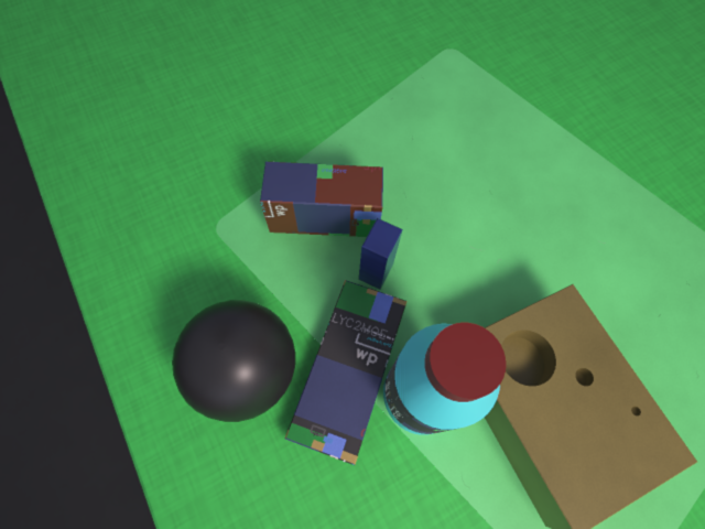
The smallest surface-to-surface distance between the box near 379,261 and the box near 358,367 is 6 mm.
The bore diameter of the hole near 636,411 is 5 mm.
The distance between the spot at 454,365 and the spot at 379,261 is 102 mm.
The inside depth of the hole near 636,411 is 4 mm.
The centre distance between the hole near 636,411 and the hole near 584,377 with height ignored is 30 mm.
